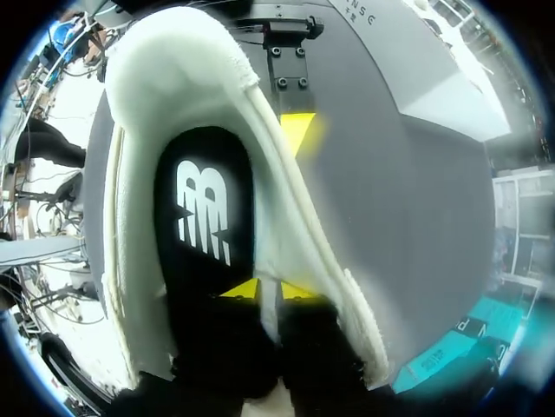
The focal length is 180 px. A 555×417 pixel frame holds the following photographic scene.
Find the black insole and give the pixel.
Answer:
[204, 209]

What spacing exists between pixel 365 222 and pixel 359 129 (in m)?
0.083

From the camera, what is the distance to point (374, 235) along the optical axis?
5.45 inches

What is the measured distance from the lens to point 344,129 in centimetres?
13.9

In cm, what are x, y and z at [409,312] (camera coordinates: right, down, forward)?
(15.8, 11.8, 14.0)

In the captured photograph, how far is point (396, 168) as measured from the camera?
0.141 m

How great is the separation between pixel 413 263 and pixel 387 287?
0.129ft

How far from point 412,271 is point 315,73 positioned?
0.730ft

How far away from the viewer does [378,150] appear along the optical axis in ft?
0.461

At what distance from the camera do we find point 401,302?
0.457ft

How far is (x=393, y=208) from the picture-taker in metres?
0.140

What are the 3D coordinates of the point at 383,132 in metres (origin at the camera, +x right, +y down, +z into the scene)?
(0.108, -0.074, 0.141)

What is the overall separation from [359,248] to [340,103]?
0.130 meters

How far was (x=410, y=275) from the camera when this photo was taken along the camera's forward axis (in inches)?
5.52

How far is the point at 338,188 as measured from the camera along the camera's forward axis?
0.452ft
